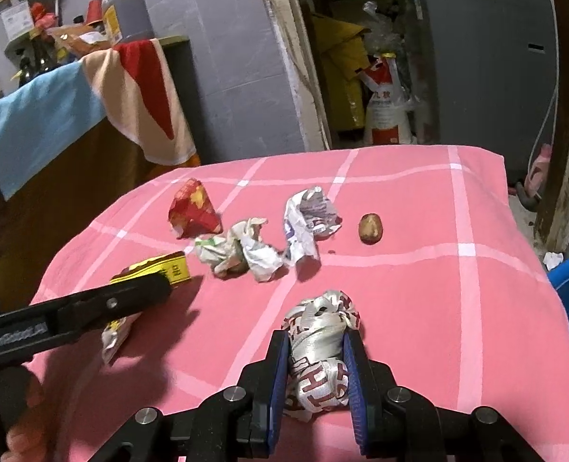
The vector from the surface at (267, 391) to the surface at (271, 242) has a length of 14.6 cm.
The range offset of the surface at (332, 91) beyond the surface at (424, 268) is 126.7 cm.
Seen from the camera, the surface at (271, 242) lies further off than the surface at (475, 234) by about 7.5 cm.
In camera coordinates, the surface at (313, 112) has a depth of 63.4 cm.
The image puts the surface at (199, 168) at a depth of 38.2 cm.
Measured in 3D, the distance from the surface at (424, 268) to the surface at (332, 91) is 148.9 cm.
